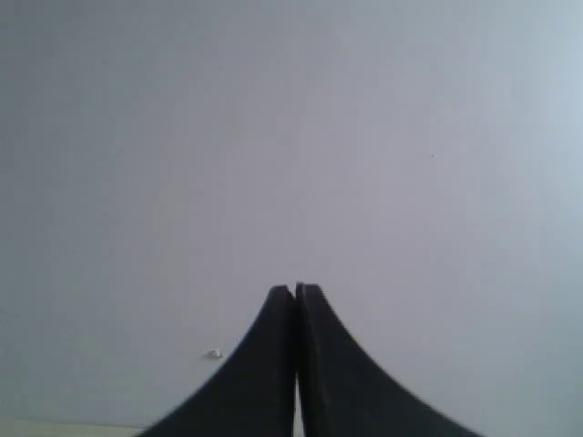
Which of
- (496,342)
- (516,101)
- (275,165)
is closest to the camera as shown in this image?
(275,165)

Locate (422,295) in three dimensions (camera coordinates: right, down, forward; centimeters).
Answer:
(22.0, 16.2, 75.0)

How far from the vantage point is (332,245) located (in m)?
0.702

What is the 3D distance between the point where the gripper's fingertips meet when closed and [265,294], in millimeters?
585

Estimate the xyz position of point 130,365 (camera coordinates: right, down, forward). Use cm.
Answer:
(-23.1, 24.3, 65.8)

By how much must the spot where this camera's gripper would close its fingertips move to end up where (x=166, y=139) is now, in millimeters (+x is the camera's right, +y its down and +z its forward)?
(-170, -112, 492)

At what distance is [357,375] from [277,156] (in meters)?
0.587

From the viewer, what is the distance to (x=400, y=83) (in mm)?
675

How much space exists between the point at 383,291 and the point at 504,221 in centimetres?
23.5

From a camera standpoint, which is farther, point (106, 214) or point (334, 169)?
point (334, 169)

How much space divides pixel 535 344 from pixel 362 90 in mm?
560

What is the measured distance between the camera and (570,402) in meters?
0.877

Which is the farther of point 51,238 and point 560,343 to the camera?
point 560,343

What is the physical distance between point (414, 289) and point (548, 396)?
0.371 meters

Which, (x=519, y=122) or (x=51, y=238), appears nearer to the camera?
(x=51, y=238)

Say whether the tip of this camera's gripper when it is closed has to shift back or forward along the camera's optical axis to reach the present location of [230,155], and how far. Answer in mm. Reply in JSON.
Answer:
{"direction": "forward", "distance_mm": 517}

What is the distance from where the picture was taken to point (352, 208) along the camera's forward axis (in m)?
0.699

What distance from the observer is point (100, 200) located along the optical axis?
60.6cm

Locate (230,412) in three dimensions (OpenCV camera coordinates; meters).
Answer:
(-0.009, 0.031, 0.064)

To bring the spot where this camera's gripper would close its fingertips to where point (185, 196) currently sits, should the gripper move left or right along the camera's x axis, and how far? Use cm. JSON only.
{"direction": "left", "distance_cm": 14.9}

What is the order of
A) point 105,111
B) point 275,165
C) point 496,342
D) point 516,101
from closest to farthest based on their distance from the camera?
point 105,111 < point 275,165 < point 516,101 < point 496,342

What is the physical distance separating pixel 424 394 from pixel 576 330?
0.317 meters

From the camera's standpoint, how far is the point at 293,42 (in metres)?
0.628

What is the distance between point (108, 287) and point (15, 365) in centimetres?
16.0

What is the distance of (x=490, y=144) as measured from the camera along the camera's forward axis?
0.725 meters

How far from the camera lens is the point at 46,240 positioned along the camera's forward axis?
1.965ft

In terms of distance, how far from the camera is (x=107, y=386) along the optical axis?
0.655 metres
